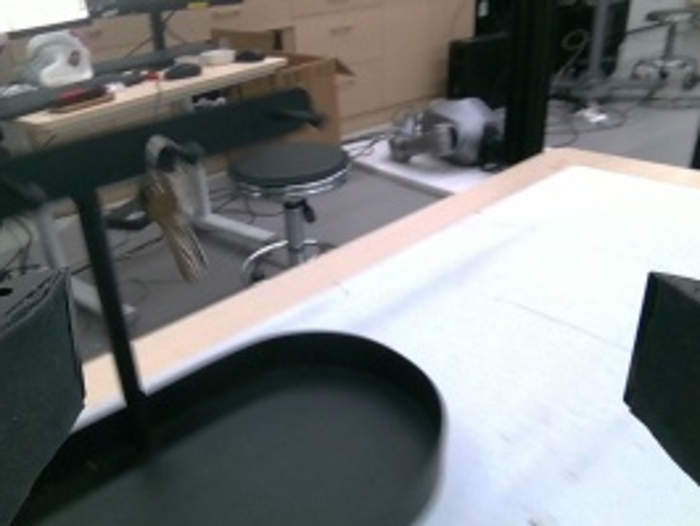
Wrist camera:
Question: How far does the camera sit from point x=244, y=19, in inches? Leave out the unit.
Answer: 107.5

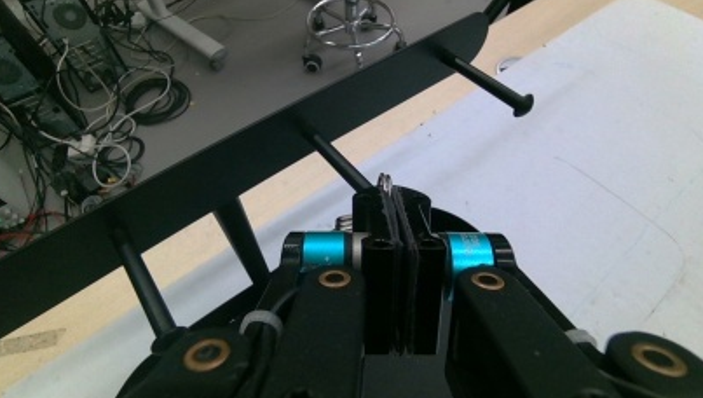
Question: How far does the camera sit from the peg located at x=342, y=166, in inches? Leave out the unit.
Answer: 4.1

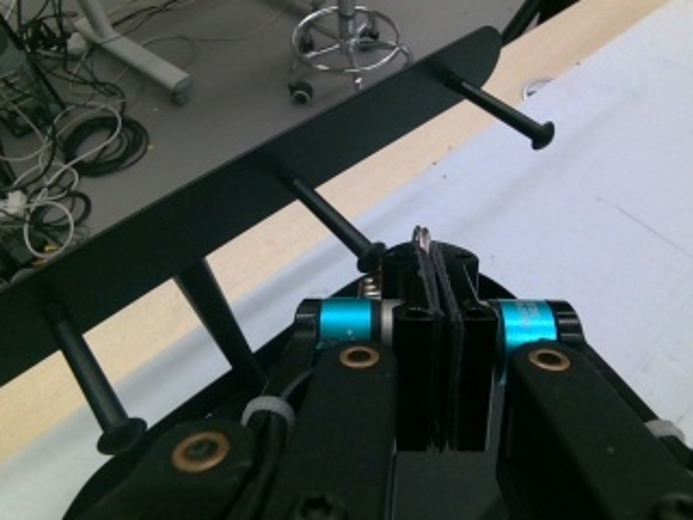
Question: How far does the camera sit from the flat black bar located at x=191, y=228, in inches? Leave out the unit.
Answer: 4.9

